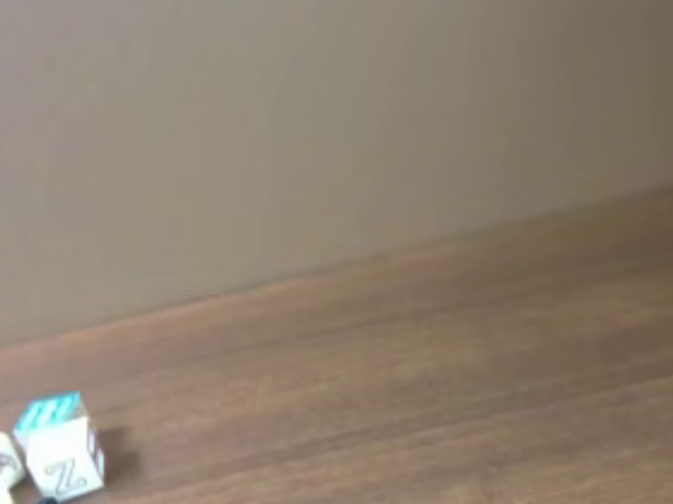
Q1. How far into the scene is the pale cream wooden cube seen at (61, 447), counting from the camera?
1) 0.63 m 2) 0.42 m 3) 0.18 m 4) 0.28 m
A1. 2) 0.42 m

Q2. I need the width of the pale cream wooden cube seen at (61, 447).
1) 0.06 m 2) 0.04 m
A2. 2) 0.04 m

